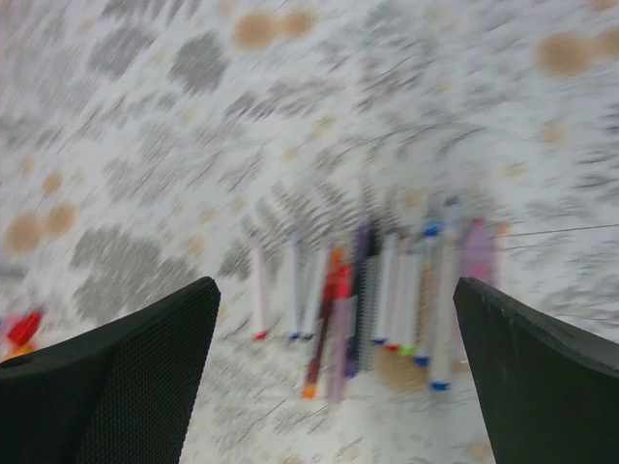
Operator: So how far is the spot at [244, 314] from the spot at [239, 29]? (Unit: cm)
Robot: The 3D distance between the spot at [244, 314] and the spot at [239, 29] comes to 25.4 cm.
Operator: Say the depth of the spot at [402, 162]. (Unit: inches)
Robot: The spot at [402, 162] has a depth from the camera of 12.7 in.
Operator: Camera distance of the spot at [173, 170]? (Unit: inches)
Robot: In this image, the depth of the spot at [173, 170] is roughly 14.8 in.
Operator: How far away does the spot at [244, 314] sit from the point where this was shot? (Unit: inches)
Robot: The estimated depth of the spot at [244, 314] from the camera is 13.2 in.
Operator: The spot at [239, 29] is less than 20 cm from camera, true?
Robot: Nope
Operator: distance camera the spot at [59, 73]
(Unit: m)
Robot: The camera is separated from the spot at [59, 73] by 0.430 m.
